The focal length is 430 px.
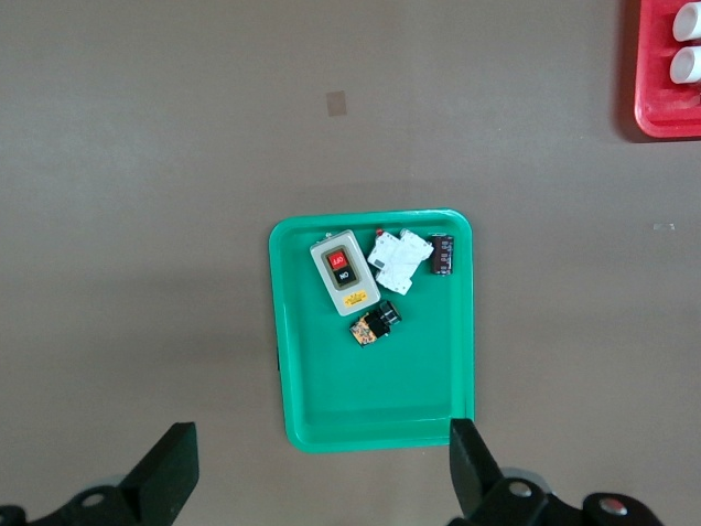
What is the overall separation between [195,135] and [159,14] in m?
0.149

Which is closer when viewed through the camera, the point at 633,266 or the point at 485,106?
the point at 485,106

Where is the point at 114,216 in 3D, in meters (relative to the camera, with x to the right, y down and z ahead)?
(-0.317, -0.062, 0.571)

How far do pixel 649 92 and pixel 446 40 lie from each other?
0.272 metres

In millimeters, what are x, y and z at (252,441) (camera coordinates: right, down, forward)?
(-144, 264, 627)

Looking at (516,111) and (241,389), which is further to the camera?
(241,389)

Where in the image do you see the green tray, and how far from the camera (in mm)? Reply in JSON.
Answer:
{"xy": [377, 422], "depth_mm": 618}

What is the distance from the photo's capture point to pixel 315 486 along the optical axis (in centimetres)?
64.1

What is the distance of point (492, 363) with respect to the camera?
0.609m

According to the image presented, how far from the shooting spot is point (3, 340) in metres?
0.599

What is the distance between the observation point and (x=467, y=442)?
12.9cm

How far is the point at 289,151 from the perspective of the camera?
55.9cm

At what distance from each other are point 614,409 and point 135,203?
2.436ft

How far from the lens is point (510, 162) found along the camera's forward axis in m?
0.563

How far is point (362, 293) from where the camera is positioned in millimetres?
541

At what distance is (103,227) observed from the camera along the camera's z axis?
22.58 inches

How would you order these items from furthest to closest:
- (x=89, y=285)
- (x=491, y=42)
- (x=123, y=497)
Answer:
(x=89, y=285)
(x=491, y=42)
(x=123, y=497)

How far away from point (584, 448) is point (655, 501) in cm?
14.8
